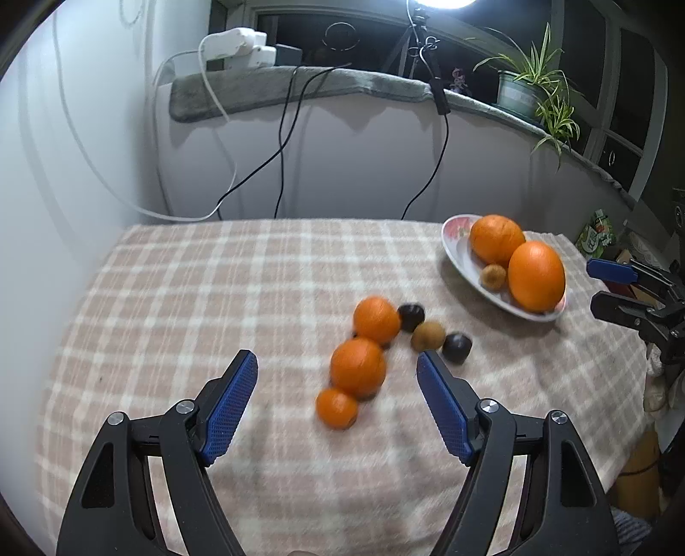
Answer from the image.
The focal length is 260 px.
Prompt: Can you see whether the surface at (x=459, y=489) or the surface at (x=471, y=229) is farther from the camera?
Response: The surface at (x=471, y=229) is deeper.

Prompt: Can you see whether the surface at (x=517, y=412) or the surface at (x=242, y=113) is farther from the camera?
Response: The surface at (x=242, y=113) is deeper.

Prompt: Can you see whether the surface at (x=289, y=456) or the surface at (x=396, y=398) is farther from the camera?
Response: The surface at (x=396, y=398) is deeper.

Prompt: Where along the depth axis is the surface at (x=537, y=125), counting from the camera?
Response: 378 mm from the camera.

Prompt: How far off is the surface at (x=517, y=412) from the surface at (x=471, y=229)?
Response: Estimated: 208 mm.

